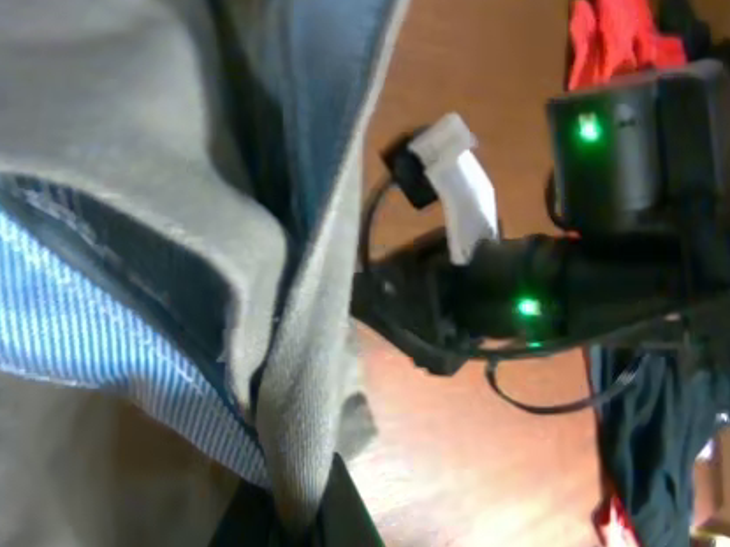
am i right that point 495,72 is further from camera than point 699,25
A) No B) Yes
A) No
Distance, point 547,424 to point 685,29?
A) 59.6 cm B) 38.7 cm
A) 59.6 cm
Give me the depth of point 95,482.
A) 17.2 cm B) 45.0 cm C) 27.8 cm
C) 27.8 cm
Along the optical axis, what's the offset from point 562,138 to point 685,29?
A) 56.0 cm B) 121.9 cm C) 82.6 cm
A) 56.0 cm
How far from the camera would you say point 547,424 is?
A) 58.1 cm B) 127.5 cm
A) 58.1 cm
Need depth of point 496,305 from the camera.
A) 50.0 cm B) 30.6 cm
B) 30.6 cm
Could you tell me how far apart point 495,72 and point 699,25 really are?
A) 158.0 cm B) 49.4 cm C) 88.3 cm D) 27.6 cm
B) 49.4 cm
